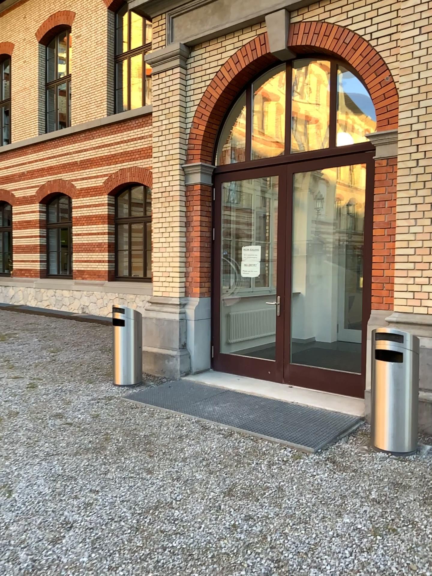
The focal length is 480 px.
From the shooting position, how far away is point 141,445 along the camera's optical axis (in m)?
4.05

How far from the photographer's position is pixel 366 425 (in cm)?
442

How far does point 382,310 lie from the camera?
190 inches

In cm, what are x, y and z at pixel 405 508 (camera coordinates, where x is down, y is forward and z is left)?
(146, 308, -122)

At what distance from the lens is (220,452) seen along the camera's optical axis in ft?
12.9

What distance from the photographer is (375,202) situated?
4.91m

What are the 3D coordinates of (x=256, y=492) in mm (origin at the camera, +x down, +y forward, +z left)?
(1455, 3289, -286)

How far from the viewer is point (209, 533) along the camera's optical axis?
9.28 feet

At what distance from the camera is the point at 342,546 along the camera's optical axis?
2.69 meters

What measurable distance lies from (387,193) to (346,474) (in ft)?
9.03

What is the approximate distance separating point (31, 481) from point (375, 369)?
9.22 feet

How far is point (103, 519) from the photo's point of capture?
295cm

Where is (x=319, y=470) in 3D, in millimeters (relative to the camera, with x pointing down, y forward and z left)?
(1426, 3607, -790)

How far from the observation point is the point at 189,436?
13.9 feet
